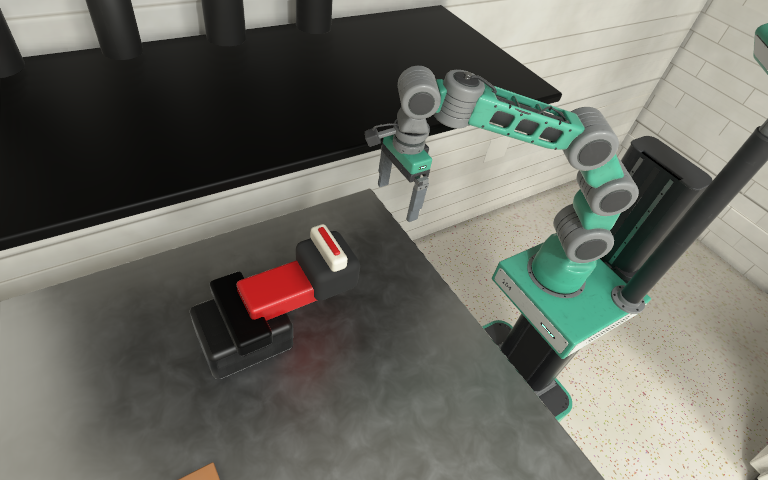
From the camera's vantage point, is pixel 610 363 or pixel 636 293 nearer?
pixel 636 293

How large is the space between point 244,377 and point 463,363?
54.2cm

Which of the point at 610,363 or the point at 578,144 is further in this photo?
the point at 610,363

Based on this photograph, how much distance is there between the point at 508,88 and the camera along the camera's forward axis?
1348 mm

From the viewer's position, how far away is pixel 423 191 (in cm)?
97.3

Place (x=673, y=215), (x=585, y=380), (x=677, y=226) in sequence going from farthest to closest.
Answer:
(x=585, y=380)
(x=673, y=215)
(x=677, y=226)

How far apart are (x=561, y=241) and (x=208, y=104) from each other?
910 millimetres

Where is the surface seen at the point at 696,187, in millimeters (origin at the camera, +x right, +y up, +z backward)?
(726, 122, -1117)

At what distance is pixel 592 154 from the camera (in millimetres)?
950

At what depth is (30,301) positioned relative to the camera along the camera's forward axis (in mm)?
1195

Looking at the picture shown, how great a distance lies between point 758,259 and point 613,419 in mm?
1469

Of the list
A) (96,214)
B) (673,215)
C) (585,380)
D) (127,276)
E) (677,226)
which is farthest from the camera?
(585,380)

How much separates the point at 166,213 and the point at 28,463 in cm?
90.6

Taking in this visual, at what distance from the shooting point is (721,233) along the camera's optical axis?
2.900 meters

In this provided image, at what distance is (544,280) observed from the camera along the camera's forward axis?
1274 millimetres

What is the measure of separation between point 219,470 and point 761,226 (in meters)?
3.047

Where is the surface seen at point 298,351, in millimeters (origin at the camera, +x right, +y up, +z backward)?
(-213, -278, -1197)

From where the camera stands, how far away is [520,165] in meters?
2.762

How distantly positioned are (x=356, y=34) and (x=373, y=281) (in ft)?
2.439

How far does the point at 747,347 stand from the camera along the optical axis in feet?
8.227

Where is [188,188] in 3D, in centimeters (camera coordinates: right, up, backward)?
(-37.6, 9.9, -92.6)

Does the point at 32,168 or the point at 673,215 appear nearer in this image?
the point at 32,168

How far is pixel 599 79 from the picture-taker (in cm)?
256.7
